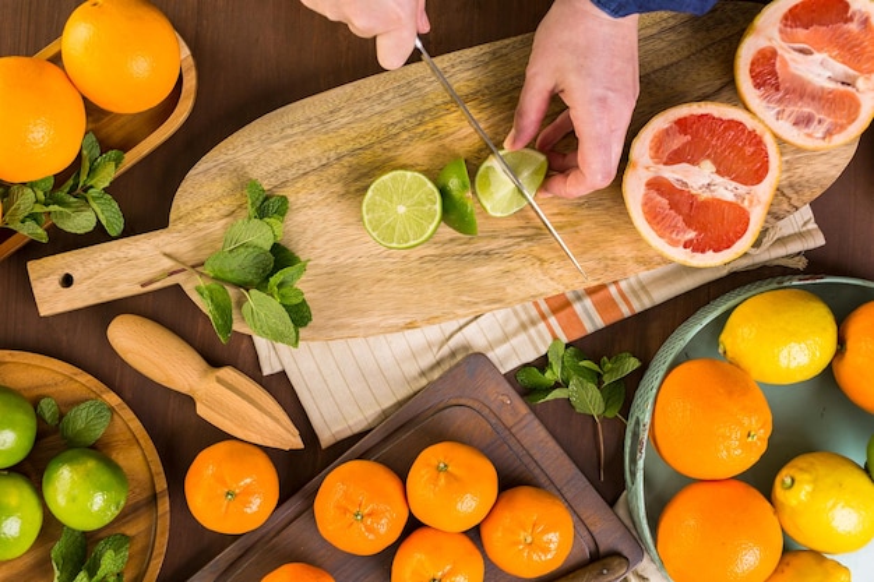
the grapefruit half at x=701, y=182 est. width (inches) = 4.2
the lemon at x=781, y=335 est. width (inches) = 2.3
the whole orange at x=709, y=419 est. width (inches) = 3.0
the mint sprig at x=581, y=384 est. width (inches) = 2.8
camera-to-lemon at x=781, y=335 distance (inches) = 30.9
